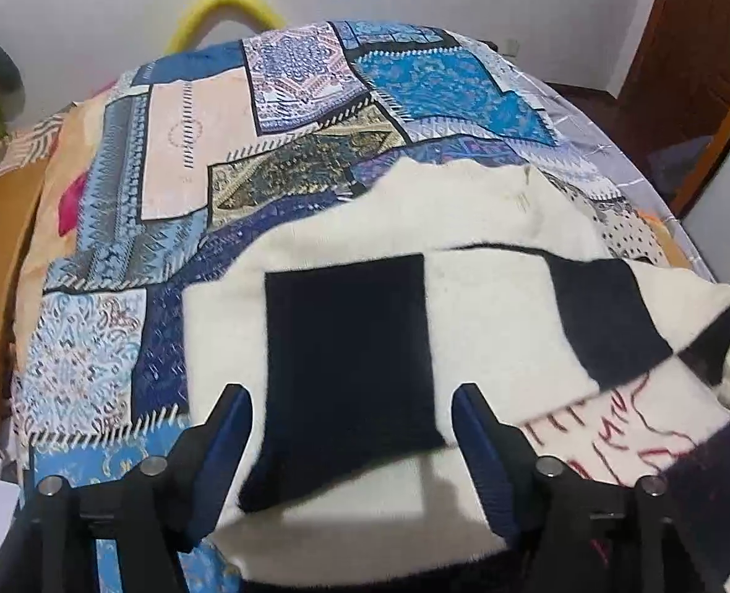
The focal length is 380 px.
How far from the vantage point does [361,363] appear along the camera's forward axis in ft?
0.726

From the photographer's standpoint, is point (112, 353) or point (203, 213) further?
point (203, 213)

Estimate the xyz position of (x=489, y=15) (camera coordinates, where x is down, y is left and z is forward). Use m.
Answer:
(-1.256, -0.569, 1.302)

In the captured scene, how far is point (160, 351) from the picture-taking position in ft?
0.849

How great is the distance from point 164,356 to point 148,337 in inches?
1.82

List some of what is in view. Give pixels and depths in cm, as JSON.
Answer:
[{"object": "patchwork bedspread", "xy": [289, 142], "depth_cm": 47.6}]

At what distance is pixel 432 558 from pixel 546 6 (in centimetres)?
207.5

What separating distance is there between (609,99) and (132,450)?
2692 millimetres

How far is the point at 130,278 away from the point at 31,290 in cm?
15.7

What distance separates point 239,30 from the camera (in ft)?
3.606

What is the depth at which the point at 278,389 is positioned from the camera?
0.706ft

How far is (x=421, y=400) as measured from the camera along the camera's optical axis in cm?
19.9

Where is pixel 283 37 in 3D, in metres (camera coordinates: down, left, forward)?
(-0.467, 0.143, 0.561)

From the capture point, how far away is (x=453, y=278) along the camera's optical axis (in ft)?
0.812

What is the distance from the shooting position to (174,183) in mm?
442

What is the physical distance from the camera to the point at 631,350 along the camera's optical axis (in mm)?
220

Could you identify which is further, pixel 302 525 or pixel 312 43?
pixel 312 43

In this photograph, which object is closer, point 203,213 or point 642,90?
point 203,213
